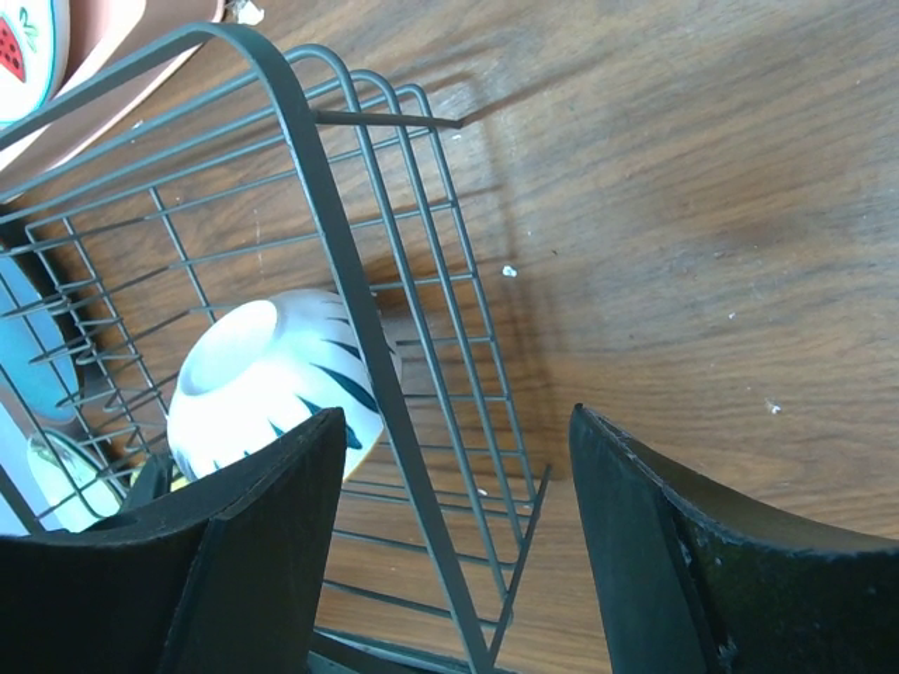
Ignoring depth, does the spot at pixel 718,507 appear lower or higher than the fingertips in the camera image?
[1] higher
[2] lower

2

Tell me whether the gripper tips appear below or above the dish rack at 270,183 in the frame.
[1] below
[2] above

1

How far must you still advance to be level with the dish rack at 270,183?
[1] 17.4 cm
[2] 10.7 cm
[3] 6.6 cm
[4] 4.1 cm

1

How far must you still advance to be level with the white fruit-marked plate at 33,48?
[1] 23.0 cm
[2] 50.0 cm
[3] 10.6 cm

1

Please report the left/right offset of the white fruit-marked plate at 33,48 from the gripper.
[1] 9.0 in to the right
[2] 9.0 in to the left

2

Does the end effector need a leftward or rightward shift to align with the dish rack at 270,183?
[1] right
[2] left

2

